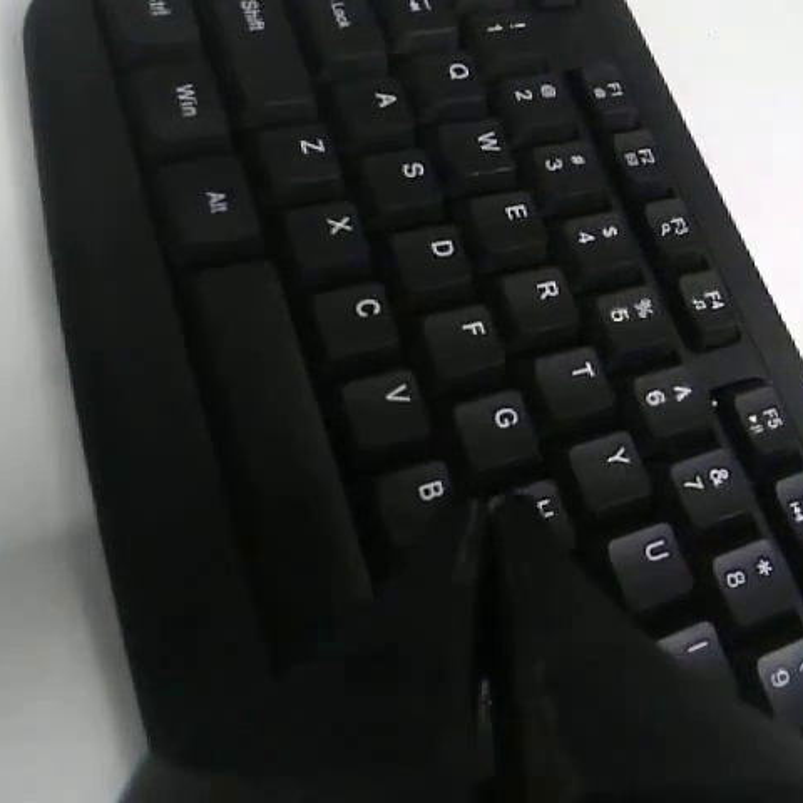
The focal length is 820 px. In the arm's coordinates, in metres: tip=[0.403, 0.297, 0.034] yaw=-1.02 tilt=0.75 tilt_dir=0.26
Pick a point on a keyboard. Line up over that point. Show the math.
Keyboard: at (444, 251)
Going straight down, the gripper lands at: (443, 611)
Gap right in the image: about -0.001 m
Gap up in the image: about 0.071 m
Image right, in the arm's axes = (cos(yaw), sin(yaw)) = (cos(-1.02), sin(-1.02)) = (0.523, -0.852)
Image up, in the arm's axes = (-sin(yaw), cos(yaw)) = (0.852, 0.523)
Move = gap right * image right + gap up * image up = -0.001 * (0.523, -0.852) + 0.071 * (0.852, 0.523) = (0.060, 0.038) m
New position = tip + move = (0.403, 0.297) + (0.060, 0.038) = (0.463, 0.335) m
Length of the move = sqrt(0.060^2 + 0.038^2) = 0.071 m
Lined up to begin with (within 0.02 m)? 0.071 >= 0.02, so no
